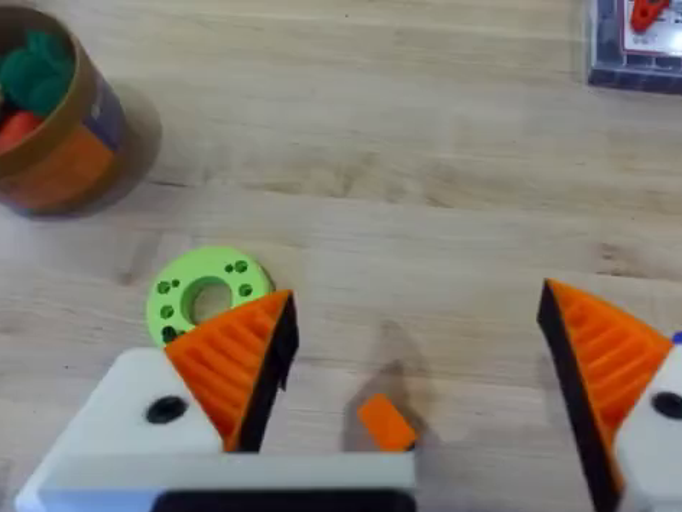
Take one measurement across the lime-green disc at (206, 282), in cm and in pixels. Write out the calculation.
Actual size ≈ 8.5 cm
Endpoints: (146, 311), (254, 260)
Apparent size = √((254 − 146)² + (311 − 260)²) = 119 px
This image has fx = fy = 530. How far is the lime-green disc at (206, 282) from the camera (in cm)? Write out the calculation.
Distance = focal length × actual size ÷ apparent size = 530 × 8.5 ÷ 119 = 37.9 cm
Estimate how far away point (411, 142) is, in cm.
45.0
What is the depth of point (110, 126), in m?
0.403
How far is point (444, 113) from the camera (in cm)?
45.9
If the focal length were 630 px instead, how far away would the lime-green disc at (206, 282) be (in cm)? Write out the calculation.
Distance = focal length × actual size ÷ apparent size = 630 × 8.5 ÷ 119 = 45.0 cm
